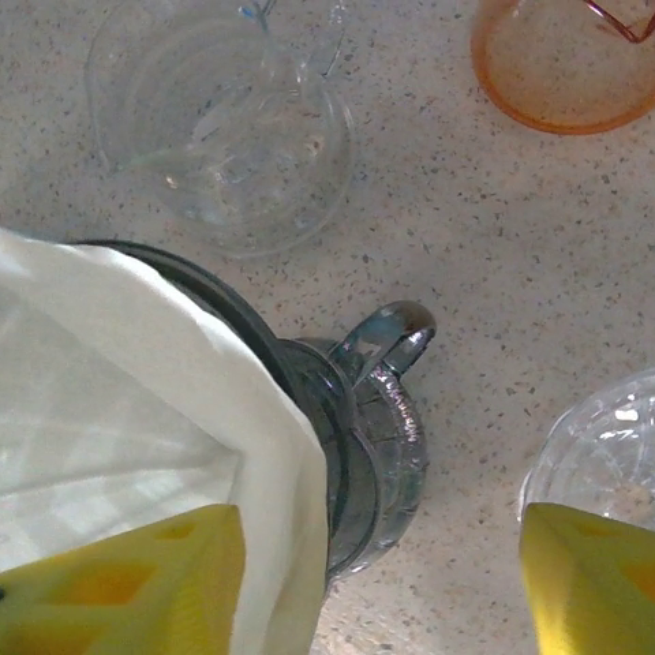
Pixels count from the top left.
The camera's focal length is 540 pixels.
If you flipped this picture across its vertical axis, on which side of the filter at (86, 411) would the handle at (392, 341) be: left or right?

left

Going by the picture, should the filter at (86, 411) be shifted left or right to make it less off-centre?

right

